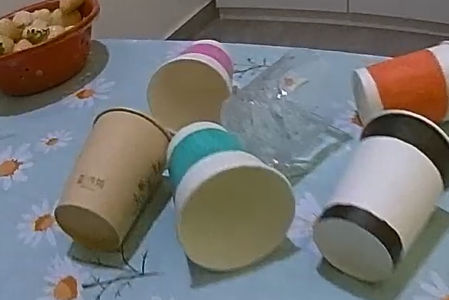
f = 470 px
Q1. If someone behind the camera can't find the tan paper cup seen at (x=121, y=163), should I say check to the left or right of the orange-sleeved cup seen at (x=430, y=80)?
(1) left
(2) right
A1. (1) left

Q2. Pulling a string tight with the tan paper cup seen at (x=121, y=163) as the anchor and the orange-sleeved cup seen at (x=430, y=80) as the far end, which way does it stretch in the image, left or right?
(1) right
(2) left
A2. (1) right

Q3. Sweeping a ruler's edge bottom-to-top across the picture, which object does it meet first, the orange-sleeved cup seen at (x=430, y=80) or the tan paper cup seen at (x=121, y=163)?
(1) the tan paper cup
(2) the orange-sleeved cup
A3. (1) the tan paper cup

